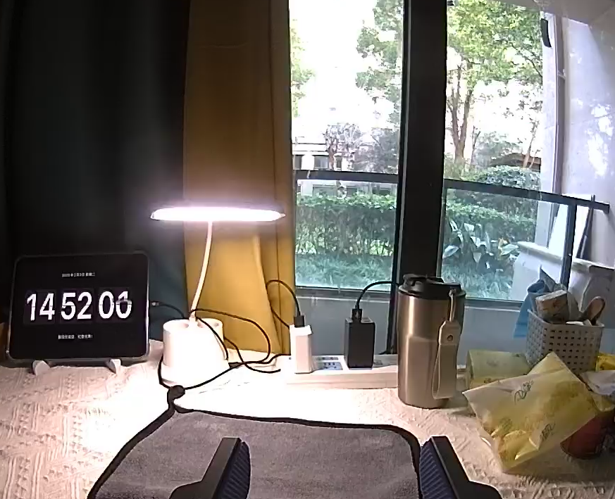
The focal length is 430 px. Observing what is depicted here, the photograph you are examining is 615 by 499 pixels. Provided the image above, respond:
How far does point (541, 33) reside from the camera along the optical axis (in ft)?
6.879

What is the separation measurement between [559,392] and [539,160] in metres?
2.382

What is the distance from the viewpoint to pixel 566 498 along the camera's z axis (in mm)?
309

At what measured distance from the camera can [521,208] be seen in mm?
2230

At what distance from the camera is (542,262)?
2283mm

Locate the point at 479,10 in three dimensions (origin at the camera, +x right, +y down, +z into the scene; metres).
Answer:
(0.942, -1.438, 2.117)

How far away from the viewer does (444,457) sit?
0.097 meters

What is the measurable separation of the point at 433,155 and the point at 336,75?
0.682m

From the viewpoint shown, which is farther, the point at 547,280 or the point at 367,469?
the point at 547,280

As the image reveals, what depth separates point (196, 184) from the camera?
2.106 ft

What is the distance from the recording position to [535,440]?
14.03 inches

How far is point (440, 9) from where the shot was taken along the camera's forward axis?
0.685 m

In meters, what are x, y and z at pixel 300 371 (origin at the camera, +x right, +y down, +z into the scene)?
(-0.011, 0.168, 0.588)

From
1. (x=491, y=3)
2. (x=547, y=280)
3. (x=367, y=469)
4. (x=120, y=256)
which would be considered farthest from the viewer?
(x=491, y=3)

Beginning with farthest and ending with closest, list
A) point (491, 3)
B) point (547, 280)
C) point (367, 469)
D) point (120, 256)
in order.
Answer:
point (491, 3)
point (120, 256)
point (547, 280)
point (367, 469)

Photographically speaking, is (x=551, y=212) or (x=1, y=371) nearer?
(x=1, y=371)

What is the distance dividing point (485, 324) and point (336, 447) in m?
2.210

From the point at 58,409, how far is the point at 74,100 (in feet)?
1.663

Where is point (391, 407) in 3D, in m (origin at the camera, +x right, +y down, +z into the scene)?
(0.110, 0.206, 0.535)

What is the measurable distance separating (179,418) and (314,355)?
0.858ft

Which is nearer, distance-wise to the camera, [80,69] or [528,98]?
[80,69]

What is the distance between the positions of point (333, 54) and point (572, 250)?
1.732 metres

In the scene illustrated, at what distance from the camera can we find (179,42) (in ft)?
2.012
